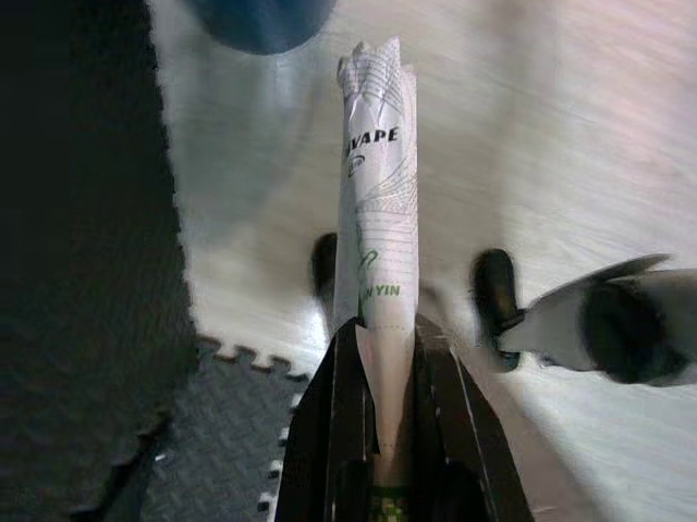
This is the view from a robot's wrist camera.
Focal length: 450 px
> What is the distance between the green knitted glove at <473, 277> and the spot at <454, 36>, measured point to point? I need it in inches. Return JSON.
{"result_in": null}
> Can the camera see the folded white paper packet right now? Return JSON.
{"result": true}
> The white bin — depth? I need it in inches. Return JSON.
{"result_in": null}
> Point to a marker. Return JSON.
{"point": null}
